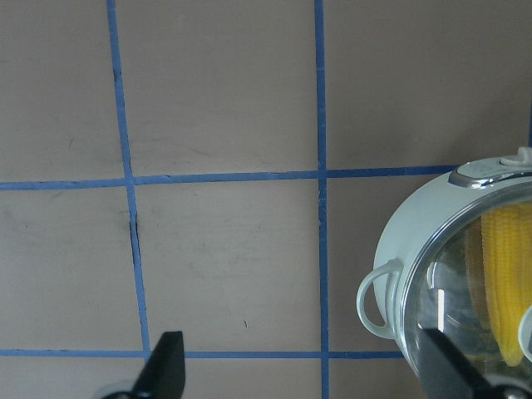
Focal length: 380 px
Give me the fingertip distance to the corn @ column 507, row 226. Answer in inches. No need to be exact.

approximately 12 inches

